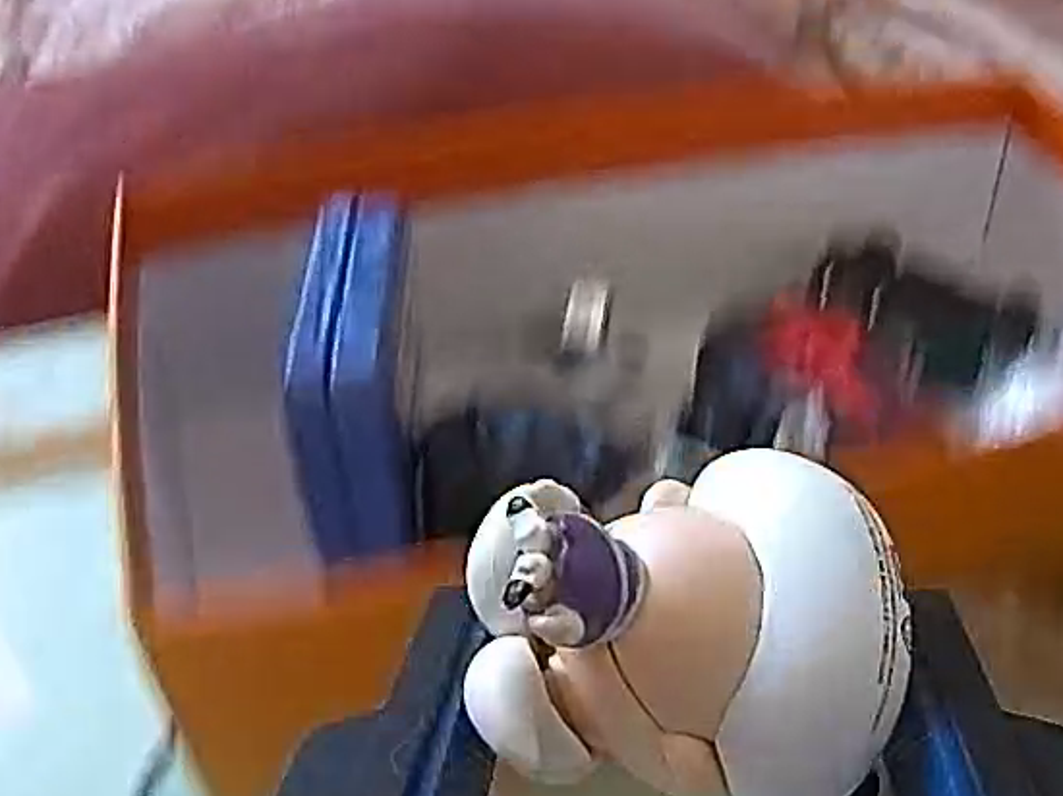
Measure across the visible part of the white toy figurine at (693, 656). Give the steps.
Physical span ≈ 3.6 cm
Endpoints: (481, 650), (906, 662)
Span in pixels = √((906 - 481)² + (662 - 650)²) = 425 px
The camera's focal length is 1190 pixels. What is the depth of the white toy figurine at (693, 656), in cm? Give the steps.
Depth = focal length × physical span / span in pixels = 1190 × 3.6 / 425 = 10.1 cm
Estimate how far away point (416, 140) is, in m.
0.262
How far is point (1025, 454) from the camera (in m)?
0.197
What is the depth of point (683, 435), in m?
0.247
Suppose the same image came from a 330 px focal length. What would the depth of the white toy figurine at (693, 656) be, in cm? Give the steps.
Depth = focal length × physical span / span in pixels = 330 × 3.6 / 425 = 2.8 cm
